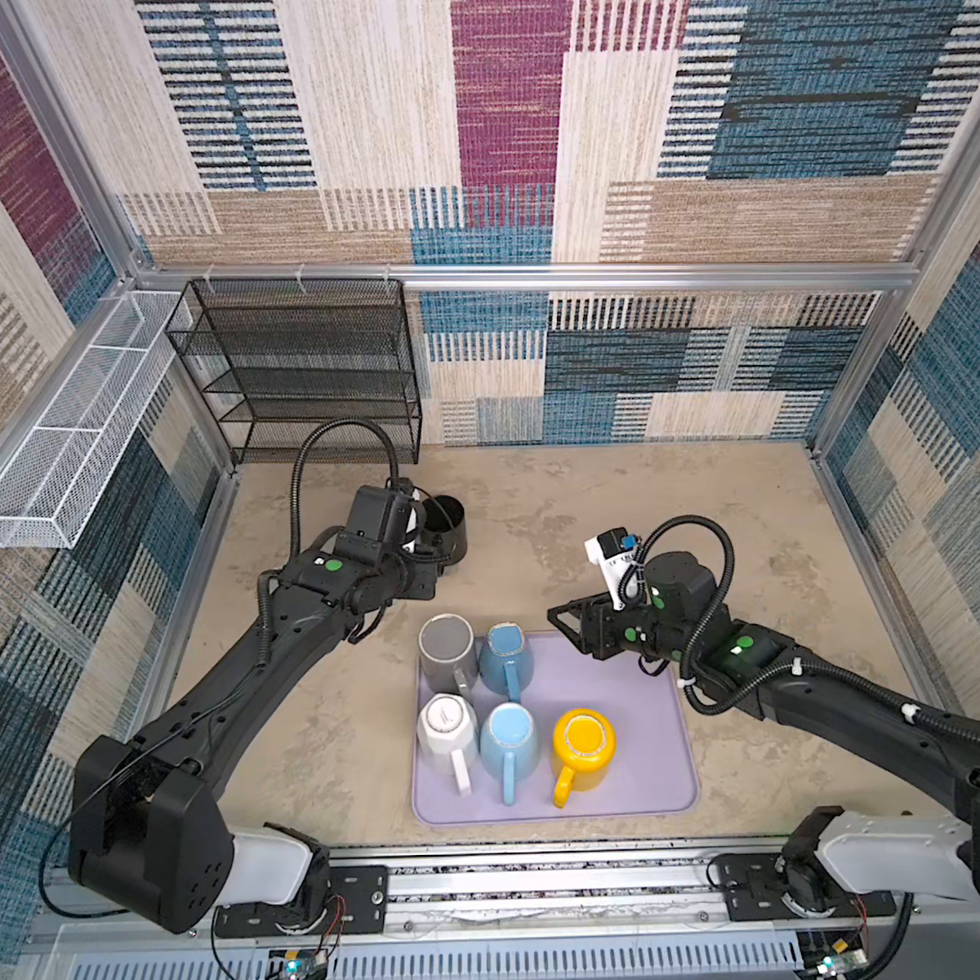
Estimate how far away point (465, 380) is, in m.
1.160
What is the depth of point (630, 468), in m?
1.208
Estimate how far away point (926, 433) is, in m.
0.968
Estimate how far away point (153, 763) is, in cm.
42.7
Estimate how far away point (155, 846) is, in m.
0.407
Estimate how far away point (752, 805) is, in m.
0.820
